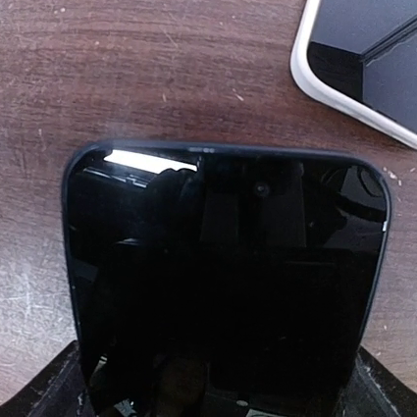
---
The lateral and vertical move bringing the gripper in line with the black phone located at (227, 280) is 5 millimeters to the right and 21 millimeters up.
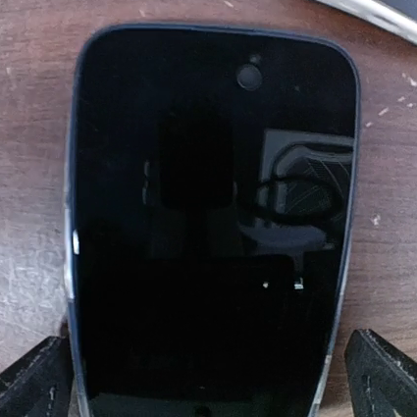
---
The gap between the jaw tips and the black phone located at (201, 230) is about 43 millimeters.
